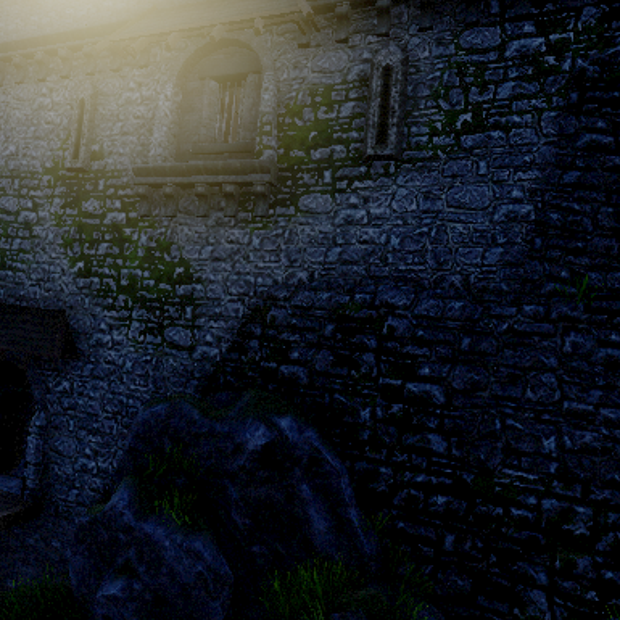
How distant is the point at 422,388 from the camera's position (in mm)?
10741

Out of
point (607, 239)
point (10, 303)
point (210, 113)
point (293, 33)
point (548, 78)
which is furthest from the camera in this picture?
point (10, 303)

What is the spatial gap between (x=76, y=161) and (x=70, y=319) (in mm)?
4751

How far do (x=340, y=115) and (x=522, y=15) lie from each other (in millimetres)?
4318

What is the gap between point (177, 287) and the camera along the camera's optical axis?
44.8 feet

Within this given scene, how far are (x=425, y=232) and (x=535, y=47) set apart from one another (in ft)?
14.7

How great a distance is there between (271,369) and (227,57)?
8.80 metres

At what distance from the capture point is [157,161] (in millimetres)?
13924

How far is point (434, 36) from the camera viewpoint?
1179cm

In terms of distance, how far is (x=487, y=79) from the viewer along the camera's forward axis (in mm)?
11343

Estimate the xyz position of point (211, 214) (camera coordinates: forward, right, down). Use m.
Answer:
(13.46, -2.64, -2.54)

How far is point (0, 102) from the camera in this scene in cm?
1649

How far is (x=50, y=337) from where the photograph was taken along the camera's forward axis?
14397mm

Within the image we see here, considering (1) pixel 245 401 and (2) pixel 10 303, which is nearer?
(1) pixel 245 401

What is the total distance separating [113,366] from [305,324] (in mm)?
5969

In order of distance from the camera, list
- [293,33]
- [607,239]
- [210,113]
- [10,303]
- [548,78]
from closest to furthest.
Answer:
[607,239] → [548,78] → [293,33] → [210,113] → [10,303]

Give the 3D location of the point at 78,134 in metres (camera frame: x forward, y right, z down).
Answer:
(15.13, -7.09, -5.37)

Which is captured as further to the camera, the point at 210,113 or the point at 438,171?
the point at 210,113

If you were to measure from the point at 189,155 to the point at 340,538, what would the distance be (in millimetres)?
10516

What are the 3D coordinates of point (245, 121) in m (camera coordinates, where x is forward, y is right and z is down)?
(13.69, -1.77, -5.12)

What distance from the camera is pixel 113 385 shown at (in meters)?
14.2

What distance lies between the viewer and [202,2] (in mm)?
13486

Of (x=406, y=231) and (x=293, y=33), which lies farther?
(x=293, y=33)
